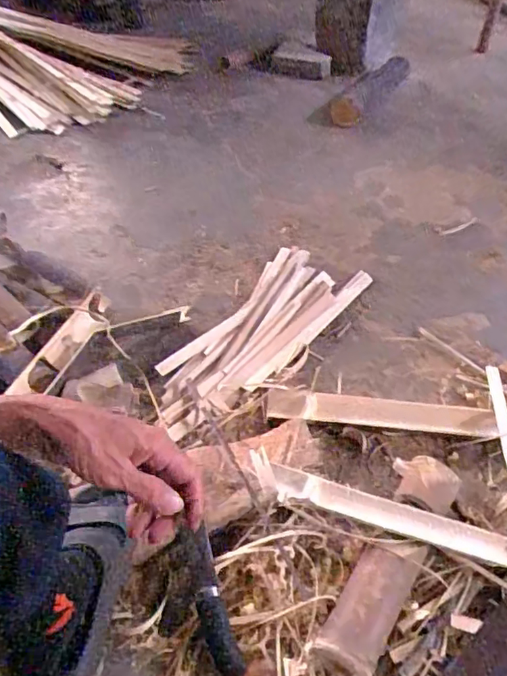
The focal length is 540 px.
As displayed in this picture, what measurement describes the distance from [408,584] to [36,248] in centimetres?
92.2

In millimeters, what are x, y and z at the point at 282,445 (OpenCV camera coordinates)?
(44, 163, 814)

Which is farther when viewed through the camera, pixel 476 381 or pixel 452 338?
pixel 452 338

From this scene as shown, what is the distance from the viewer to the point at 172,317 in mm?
1019

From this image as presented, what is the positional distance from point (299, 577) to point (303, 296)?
55.0cm

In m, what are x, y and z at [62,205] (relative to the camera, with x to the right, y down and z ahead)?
(-0.468, -0.325, 1.318)

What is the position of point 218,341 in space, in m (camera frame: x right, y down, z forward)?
(-0.064, 0.007, 0.993)

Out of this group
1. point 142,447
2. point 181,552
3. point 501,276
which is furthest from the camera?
point 501,276

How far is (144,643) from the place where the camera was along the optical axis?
2.146 feet

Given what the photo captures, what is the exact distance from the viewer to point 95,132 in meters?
1.64

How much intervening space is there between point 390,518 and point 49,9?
6.567ft

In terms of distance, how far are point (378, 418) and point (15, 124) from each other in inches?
58.76

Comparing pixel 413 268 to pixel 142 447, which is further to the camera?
pixel 413 268

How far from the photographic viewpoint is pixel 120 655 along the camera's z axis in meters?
0.65

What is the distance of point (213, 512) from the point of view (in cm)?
74.6

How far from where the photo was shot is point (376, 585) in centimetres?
67.2

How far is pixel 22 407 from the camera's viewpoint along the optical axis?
407 millimetres

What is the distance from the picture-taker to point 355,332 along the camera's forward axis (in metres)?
1.06

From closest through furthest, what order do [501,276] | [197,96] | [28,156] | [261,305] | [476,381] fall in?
[476,381]
[261,305]
[501,276]
[28,156]
[197,96]

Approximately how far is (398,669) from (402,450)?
1.027 ft

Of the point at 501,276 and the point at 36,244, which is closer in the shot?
the point at 36,244

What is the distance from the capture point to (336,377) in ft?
3.13

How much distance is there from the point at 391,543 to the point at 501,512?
8.08 inches
